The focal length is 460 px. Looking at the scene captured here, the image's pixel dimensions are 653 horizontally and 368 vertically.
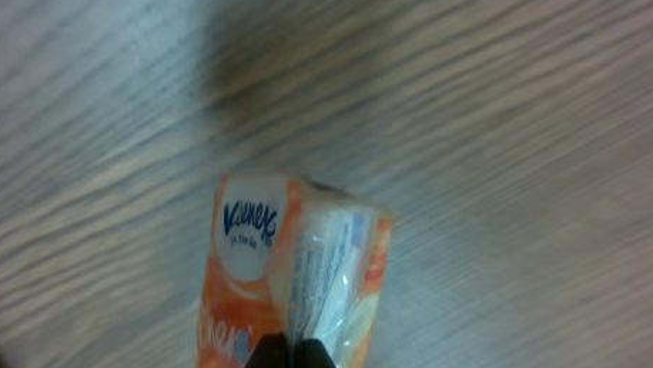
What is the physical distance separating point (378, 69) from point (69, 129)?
0.13 meters

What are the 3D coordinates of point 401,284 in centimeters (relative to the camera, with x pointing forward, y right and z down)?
(23.7, 3.7, 5.1)

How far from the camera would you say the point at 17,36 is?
0.17m

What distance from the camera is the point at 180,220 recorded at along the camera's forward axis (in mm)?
204

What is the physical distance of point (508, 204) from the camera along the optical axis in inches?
9.00

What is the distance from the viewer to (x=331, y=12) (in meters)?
0.18

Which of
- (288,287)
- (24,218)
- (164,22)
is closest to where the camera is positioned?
(288,287)

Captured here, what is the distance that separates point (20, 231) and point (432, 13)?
0.20 m

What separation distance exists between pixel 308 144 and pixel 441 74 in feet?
0.21

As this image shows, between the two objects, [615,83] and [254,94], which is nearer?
[254,94]

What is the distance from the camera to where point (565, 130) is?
218mm

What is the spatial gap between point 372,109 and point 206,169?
76 millimetres

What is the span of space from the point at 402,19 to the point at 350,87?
34 millimetres

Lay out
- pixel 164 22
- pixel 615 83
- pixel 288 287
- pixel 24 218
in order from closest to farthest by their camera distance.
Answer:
pixel 288 287 → pixel 164 22 → pixel 24 218 → pixel 615 83

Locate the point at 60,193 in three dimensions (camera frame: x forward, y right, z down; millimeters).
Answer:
(191, -114, 4)

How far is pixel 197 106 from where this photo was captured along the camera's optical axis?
0.19m

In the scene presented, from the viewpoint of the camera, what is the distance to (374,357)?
25.3 cm

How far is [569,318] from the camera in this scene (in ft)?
0.87

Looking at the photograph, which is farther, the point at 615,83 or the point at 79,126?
the point at 615,83

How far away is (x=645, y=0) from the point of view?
0.20 metres

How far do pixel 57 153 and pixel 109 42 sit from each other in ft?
0.17

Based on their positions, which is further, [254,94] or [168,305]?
[168,305]

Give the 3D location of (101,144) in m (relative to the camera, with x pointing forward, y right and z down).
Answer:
(0.186, -0.093, -0.016)
